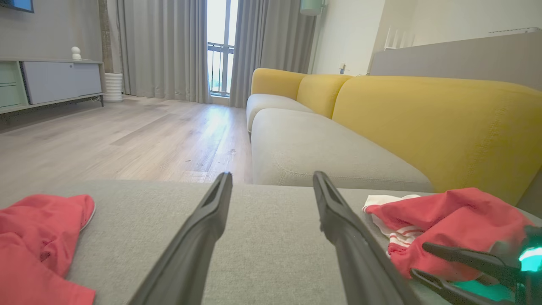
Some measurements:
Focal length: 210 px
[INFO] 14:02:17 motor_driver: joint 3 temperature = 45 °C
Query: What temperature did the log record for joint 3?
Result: The log recorded 45 °C for joint 3.
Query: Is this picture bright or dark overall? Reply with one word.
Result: Bright
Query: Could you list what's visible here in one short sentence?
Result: There are red cloths on a grey surface, dark gripper fingers, a yellow and grey sofa, a low cabinet, grey curtains and a window.
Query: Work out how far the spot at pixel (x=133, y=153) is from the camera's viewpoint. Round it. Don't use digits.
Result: one hundred thirty-one centimetres
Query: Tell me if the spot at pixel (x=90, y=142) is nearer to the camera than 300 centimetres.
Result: yes
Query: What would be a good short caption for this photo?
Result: Gripper reaching over red cloths in a living room
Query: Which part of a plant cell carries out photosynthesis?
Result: The chloroplast
